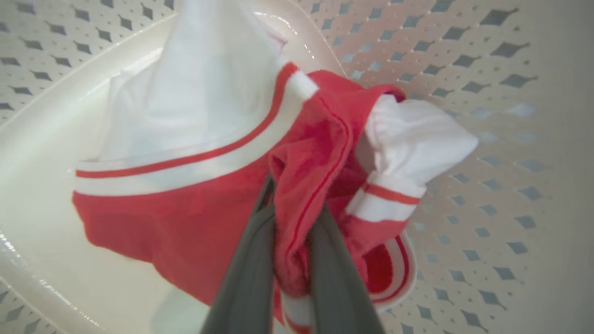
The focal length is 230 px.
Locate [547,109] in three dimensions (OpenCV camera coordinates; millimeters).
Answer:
(89, -18, 76)

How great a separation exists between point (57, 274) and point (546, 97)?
0.278 meters

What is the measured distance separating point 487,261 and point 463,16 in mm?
105

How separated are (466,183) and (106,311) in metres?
0.240

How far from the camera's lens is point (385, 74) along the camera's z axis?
12.6cm

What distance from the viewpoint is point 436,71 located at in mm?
103

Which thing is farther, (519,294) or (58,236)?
(58,236)

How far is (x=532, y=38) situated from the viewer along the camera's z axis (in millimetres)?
69

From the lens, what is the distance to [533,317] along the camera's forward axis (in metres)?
0.079

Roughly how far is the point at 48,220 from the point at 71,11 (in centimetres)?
13.6

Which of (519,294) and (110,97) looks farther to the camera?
(110,97)

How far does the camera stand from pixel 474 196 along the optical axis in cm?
10.9

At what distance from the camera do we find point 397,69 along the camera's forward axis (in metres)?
0.118

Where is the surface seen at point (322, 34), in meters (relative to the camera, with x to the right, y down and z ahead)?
(0.016, -0.079, 0.140)

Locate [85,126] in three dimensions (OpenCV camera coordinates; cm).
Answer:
(-13.7, -2.2, 14.1)

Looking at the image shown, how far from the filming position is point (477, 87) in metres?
0.093

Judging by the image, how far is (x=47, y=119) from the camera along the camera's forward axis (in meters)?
0.131

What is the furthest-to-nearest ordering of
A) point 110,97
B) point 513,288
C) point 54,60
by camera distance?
point 110,97, point 54,60, point 513,288

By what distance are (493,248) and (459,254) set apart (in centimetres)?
1.5

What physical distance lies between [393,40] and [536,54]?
56 millimetres

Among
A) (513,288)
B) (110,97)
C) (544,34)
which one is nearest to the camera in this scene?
(544,34)

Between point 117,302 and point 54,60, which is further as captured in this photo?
point 117,302

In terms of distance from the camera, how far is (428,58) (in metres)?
0.102
